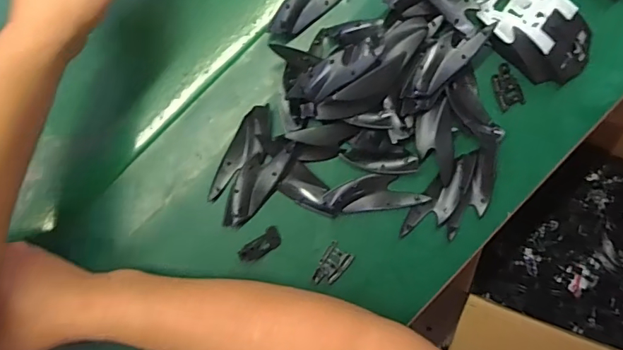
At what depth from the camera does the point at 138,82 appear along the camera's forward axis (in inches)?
18.41

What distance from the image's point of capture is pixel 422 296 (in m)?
0.454

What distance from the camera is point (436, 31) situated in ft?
1.509

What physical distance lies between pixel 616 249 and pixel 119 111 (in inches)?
35.66

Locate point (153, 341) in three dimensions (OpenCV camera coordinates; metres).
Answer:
(-0.127, 0.134, 0.379)

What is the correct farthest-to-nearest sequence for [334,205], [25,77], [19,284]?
[334,205] > [19,284] > [25,77]

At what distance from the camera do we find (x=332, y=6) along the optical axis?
46.4cm

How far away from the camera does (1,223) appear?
33.5 centimetres

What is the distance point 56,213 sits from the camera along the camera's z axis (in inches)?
17.58

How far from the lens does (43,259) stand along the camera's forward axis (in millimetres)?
393

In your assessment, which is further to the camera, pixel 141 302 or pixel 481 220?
pixel 481 220

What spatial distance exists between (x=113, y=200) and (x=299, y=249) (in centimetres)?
18.2

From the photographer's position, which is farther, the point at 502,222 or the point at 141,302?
the point at 502,222

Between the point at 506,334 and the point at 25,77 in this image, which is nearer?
the point at 25,77

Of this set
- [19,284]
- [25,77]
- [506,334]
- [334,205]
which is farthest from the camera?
[506,334]

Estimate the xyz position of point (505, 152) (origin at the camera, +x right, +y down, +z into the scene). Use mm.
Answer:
(195, -23, 470)

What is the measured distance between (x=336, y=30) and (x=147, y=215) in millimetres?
252

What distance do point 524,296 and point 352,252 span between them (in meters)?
0.553

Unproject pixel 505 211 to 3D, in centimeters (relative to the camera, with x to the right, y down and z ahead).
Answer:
(19.2, 3.6, 46.3)

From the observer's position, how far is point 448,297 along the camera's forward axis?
746mm

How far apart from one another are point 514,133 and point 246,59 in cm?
27.9

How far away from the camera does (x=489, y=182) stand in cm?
45.8

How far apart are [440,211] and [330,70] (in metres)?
0.174
